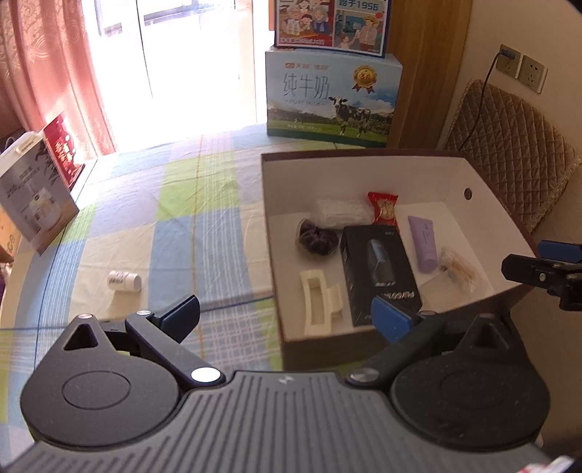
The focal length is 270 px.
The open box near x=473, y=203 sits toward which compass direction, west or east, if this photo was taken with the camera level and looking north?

east

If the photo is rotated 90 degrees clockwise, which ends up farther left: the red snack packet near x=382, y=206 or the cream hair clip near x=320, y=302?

the cream hair clip

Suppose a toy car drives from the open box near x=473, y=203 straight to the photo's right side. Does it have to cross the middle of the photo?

no

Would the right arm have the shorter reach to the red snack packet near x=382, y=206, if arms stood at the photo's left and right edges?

yes

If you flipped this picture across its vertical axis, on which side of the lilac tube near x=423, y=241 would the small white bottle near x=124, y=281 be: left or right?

right

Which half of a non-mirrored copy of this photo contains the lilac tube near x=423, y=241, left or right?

right

